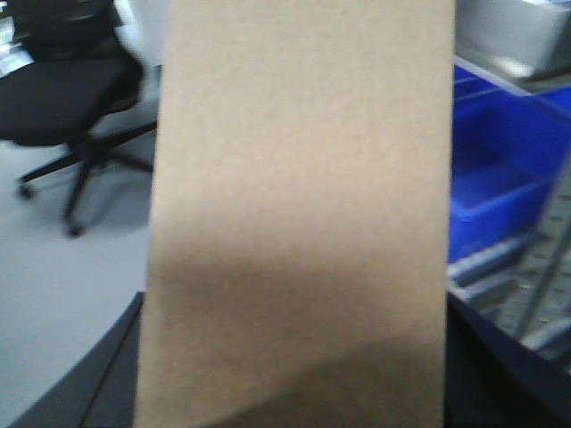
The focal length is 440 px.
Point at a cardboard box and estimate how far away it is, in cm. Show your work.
Position in the image: (299, 178)
Opposite edges: (151, 209), (448, 218)
Apparent size = √((448 - 151)² + (218 - 209)²) = 297 px
Physical size ≈ 5.2 cm
Depth = focal length × physical size / apparent size = 440 × 5.2 / 297 = 7.7 cm
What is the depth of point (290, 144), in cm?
8.1
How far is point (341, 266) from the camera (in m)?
0.079
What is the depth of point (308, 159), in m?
0.081
